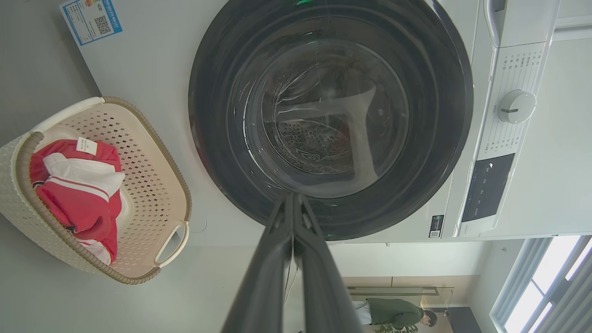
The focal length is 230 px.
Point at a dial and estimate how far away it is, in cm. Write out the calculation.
Pixel: (510, 106)
Endpoints: (511, 123), (522, 90)
Size in the image = sqrt((522 - 511)^2 + (123 - 90)^2) = 35 px
Physical size ≈ 4.9 cm
Distance = focal length * physical size / size in the image = 230 * 4.9 / 35 = 32.2 cm
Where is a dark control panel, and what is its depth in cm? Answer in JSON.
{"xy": [486, 187], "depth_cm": 39.3}
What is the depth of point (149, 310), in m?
0.541
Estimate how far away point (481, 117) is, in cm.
34.4
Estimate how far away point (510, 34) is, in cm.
29.0
